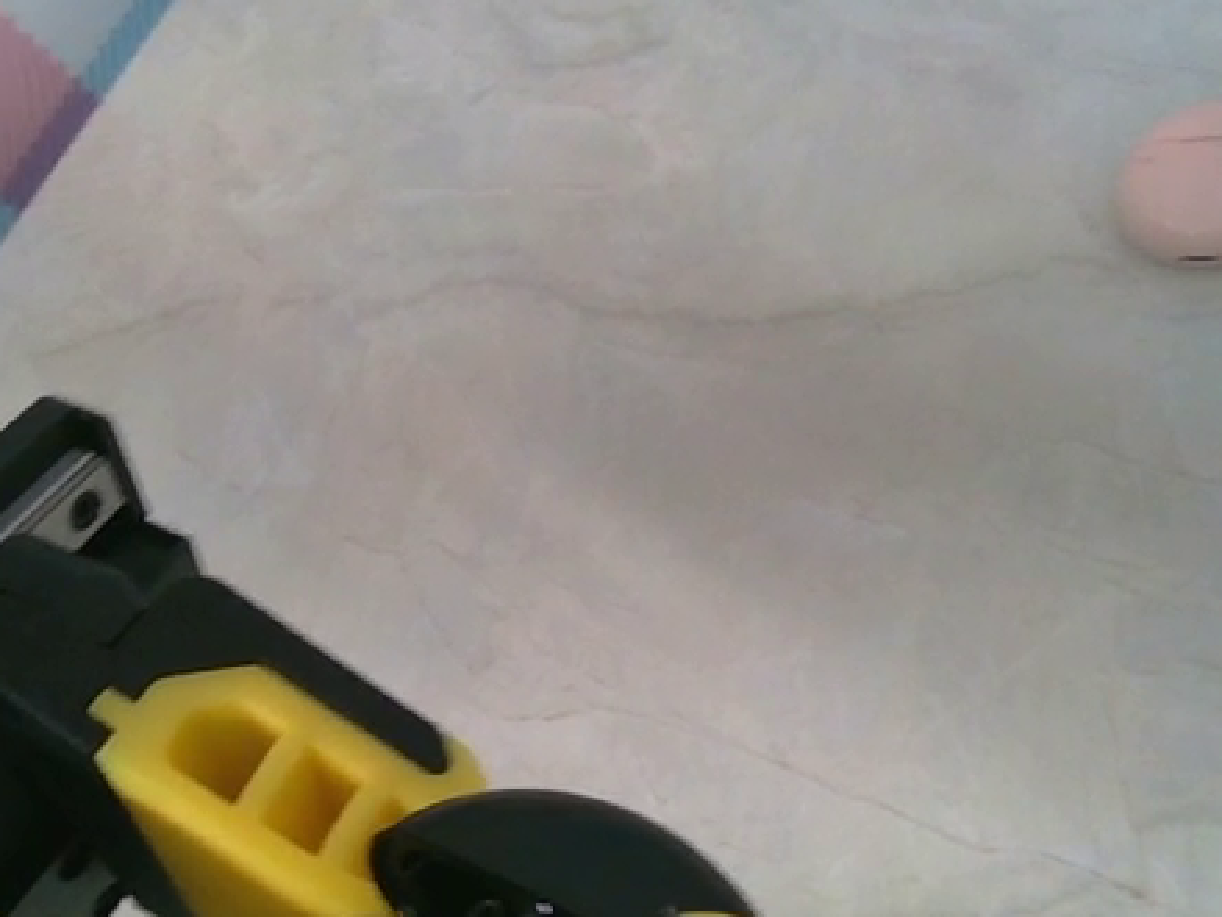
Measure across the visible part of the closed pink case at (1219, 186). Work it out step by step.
Real span ≈ 4.8 cm
Opposite edges: (1219, 101), (1219, 265)
Apparent span = 265 - 101 = 164 px
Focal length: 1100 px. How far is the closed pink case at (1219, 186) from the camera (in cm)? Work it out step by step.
Depth = focal length · real span / apparent span = 1100 · 4.8 / 164 = 32.2 cm
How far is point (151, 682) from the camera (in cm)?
12.1
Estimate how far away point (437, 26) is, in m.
0.509
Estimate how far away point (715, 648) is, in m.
0.348
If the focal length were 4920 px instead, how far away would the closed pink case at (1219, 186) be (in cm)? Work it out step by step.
Depth = focal length · real span / apparent span = 4920 · 4.8 / 164 = 144.0 cm
